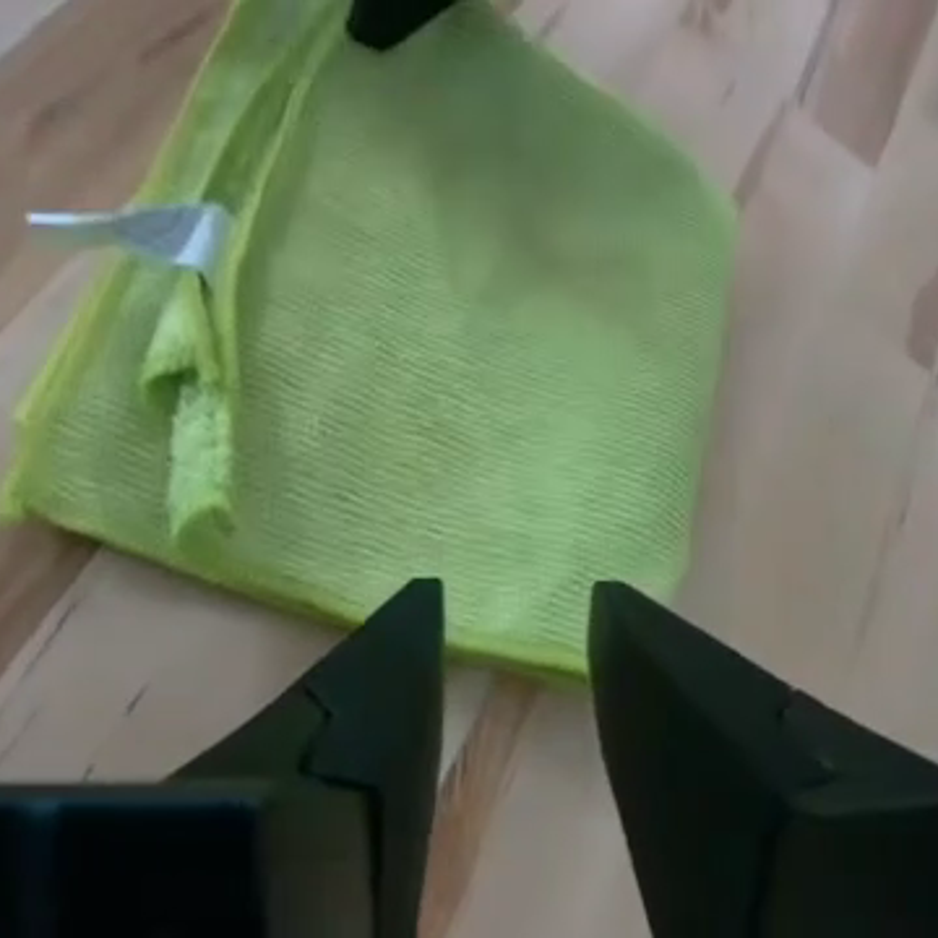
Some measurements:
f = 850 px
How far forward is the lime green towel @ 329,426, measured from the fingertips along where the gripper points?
~9.0 centimetres.
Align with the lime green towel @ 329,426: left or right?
Left.
